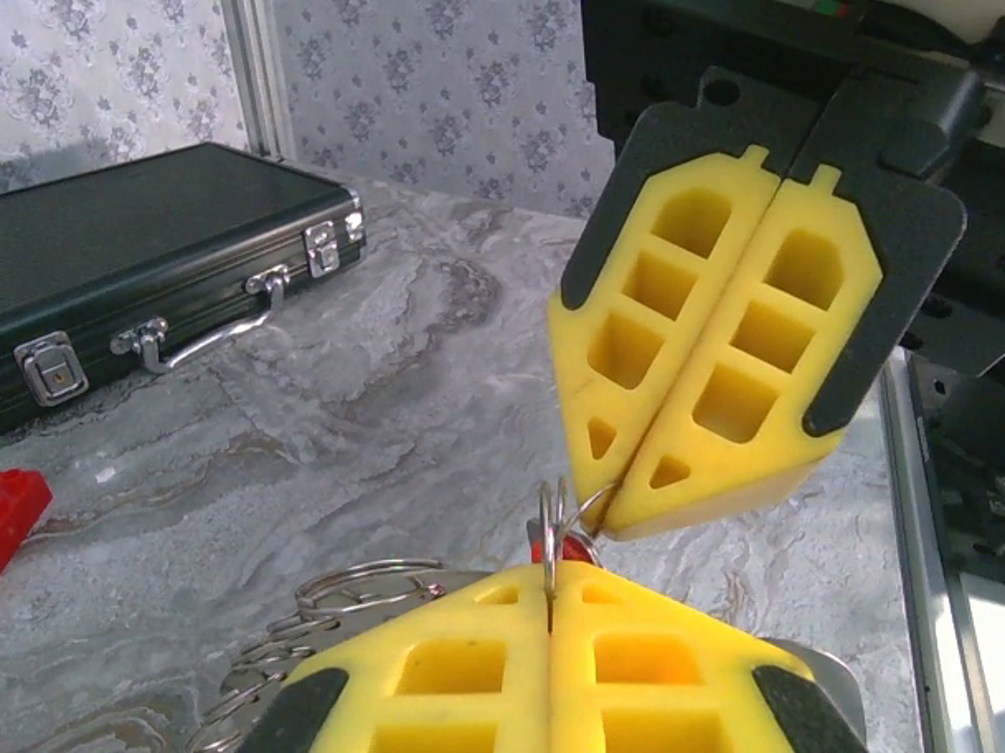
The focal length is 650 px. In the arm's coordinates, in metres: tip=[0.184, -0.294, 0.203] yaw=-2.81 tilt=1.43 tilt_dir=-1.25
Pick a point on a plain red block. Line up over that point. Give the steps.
Plain red block: at (23, 487)
Where the gripper would land: (545, 601)
Gap right in the image ~ -0.247 m
Gap up in the image ~ 0.167 m
Image right, in the arm's axes = (cos(yaw), sin(yaw)) = (cos(-2.81), sin(-2.81)) = (-0.946, -0.326)
Image up, in the arm's axes = (-sin(yaw), cos(yaw)) = (0.326, -0.946)
Move = gap right * image right + gap up * image up = -0.247 * (-0.946, -0.326) + 0.167 * (0.326, -0.946) = (0.288, -0.077) m
Target = tip + move = (0.184, -0.294) + (0.288, -0.077) = (0.472, -0.371) m
Distance to move = sqrt(0.288**2 + (-0.077)**2) = 0.298 m
Lined up to begin with (within 0.02 m)? 0.298 >= 0.02, so no
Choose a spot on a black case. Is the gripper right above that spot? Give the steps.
Black case: at (167, 253)
Where the gripper would land: (545, 601)
Gap right in the image ~ -0.237 m
Gap up in the image ~ 0.322 m
Image right, in the arm's axes = (cos(yaw), sin(yaw)) = (cos(-2.81), sin(-2.81)) = (-0.946, -0.326)
Image up, in the arm's axes = (-sin(yaw), cos(yaw)) = (0.326, -0.946)
Move = gap right * image right + gap up * image up = -0.237 * (-0.946, -0.326) + 0.322 * (0.326, -0.946) = (0.329, -0.227) m
Target = tip + move = (0.184, -0.294) + (0.329, -0.227) = (0.513, -0.521) m
Distance to move = sqrt(0.329**2 + (-0.227)**2) = 0.400 m
Lined up (within 0.02 m)? 0.400 >= 0.02, so no
